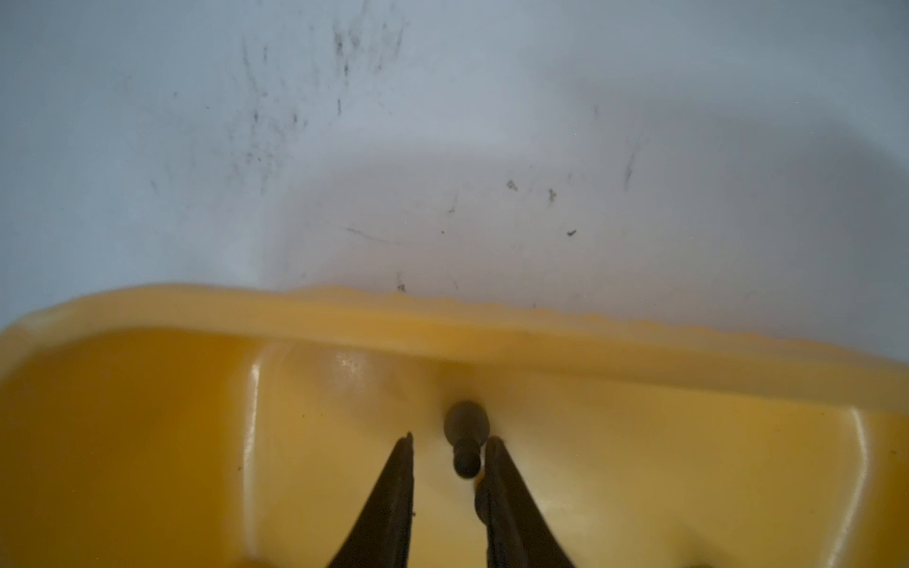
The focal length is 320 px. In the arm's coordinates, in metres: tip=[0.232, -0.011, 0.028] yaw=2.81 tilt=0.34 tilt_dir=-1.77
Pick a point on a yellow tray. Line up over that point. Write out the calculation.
Yellow tray: at (206, 417)
Going straight down, the gripper lands at: (448, 461)
Error right in the image: about -0.079 m
Error up in the image: about 0.006 m
Image right, in the arm's axes = (cos(yaw), sin(yaw)) = (cos(2.81), sin(2.81)) = (-0.946, 0.326)
Image up, in the arm's axes = (-sin(yaw), cos(yaw)) = (-0.326, -0.946)
Move = error right * image right + error up * image up = -0.079 * (-0.946, 0.326) + 0.006 * (-0.326, -0.946) = (0.073, -0.031) m
Target = tip + move = (0.232, -0.011) + (0.073, -0.031) = (0.305, -0.042) m
Length of the move = sqrt(0.073^2 + (-0.031)^2) = 0.079 m
Already lined up (within 0.02 m)? 0.079 >= 0.02, so no
